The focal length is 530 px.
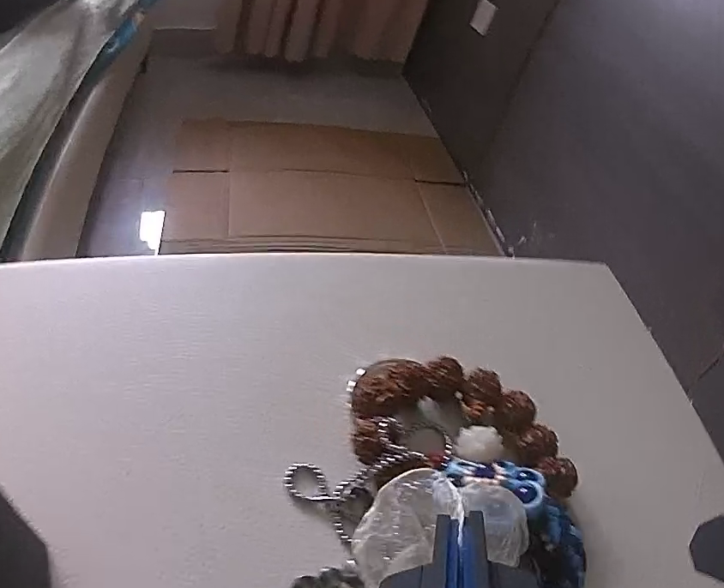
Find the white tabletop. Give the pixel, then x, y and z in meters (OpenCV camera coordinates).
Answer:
(160, 362), at (-0.088, 0.026, 0.216)

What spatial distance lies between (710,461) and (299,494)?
0.711 feet

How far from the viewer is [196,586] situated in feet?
0.503

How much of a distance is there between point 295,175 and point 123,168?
1.275ft

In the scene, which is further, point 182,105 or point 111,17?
point 182,105

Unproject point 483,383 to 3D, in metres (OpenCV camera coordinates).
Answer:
(0.052, 0.038, 0.219)

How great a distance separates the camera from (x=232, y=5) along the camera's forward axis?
133.9cm

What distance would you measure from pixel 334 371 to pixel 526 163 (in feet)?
3.010

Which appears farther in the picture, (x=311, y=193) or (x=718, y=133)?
(x=311, y=193)

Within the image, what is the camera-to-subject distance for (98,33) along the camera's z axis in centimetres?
68.1

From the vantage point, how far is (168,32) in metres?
1.447

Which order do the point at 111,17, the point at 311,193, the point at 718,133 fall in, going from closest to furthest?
the point at 718,133 < the point at 111,17 < the point at 311,193

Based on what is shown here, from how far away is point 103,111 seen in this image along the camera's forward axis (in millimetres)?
832

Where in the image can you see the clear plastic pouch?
(409, 520)

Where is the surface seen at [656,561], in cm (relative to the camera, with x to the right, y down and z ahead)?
(12.9, 11.6, 18.5)

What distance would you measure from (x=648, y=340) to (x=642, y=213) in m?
0.522

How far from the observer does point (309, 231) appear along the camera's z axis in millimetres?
1017

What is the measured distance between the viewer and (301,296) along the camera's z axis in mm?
260

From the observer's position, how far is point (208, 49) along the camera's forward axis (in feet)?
4.975
